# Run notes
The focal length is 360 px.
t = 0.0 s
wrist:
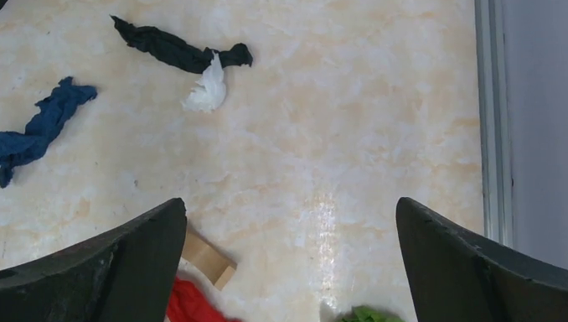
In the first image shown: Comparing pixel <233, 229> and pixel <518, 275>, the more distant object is pixel <233, 229>.
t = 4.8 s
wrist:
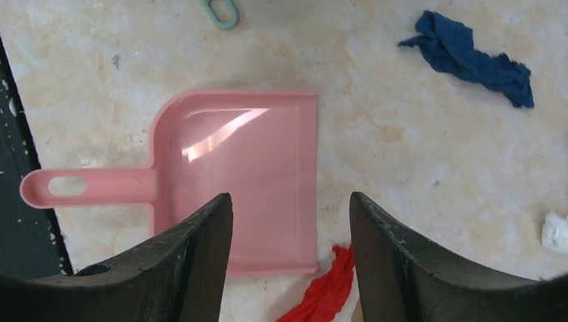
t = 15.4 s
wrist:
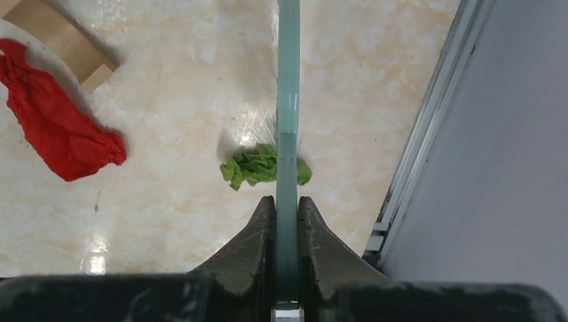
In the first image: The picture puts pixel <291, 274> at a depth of thirty-eight centimetres.
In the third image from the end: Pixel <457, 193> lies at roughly forty centimetres from the camera.
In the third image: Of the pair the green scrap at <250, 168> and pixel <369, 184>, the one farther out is pixel <369, 184>.
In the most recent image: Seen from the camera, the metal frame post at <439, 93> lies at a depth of thirty-six centimetres.
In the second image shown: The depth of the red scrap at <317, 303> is twenty-eight centimetres.
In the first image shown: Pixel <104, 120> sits thirty-eight centimetres from the camera.
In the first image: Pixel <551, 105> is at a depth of thirty-seven centimetres.
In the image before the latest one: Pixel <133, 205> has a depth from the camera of twenty-nine centimetres.
